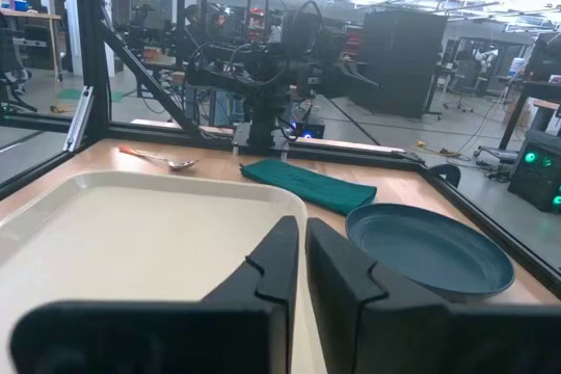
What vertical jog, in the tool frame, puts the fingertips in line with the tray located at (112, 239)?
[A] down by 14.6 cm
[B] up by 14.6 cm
[A] down by 14.6 cm
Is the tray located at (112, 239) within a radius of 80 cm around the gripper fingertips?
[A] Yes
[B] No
[A] Yes
